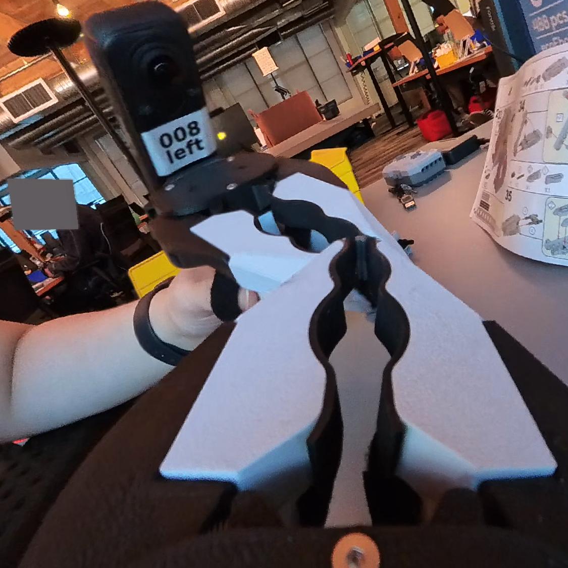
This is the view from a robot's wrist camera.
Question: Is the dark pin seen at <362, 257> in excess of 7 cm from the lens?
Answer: yes

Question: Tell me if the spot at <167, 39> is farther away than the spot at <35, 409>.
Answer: no

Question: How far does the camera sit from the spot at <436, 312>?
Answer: I'd estimate 9 cm.

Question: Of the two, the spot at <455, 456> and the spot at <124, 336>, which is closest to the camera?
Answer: the spot at <455, 456>

